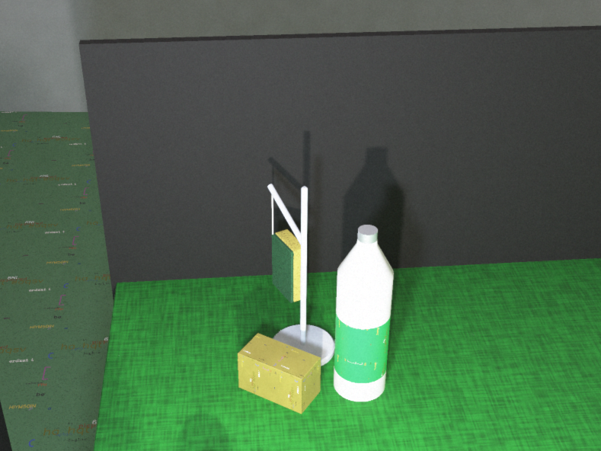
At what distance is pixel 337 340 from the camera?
4.674 ft

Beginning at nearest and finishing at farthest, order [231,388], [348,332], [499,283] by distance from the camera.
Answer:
[348,332], [231,388], [499,283]

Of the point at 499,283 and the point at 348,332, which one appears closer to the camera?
the point at 348,332

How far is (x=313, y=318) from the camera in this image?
5.401 feet

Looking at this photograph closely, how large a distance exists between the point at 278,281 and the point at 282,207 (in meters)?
0.170

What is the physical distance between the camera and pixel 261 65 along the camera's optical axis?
152.4cm

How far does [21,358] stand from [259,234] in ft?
4.286

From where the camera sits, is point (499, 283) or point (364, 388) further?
point (499, 283)

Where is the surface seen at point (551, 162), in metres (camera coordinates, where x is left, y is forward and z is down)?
(-0.483, 1.687, -0.121)

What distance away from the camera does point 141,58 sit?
149.7cm

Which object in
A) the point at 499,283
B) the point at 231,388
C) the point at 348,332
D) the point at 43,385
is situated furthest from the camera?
the point at 43,385

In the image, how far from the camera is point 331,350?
1.550 metres

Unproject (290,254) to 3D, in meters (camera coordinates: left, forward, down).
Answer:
(0.017, 1.512, 0.051)

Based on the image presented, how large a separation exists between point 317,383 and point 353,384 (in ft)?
0.198

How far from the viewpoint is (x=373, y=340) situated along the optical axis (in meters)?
1.393

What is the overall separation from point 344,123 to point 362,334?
418 mm

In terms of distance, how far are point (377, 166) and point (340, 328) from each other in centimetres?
38.1

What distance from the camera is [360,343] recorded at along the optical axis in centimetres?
139.5

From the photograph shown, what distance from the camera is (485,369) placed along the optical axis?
1529 mm

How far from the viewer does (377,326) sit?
1381 millimetres

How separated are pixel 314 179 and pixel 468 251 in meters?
0.366

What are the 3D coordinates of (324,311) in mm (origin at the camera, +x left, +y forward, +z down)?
(-46, 1666, 163)
